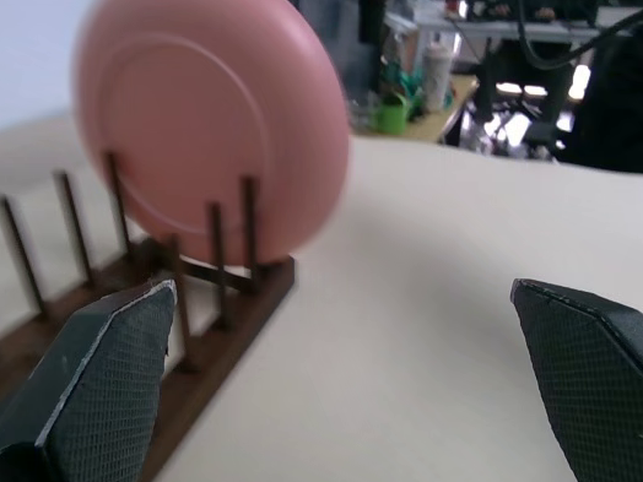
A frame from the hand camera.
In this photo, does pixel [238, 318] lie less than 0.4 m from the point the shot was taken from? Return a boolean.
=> True
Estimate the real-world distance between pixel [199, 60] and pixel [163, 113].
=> 46 mm
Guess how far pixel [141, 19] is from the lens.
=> 261 mm
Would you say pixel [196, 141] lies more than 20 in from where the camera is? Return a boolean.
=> False
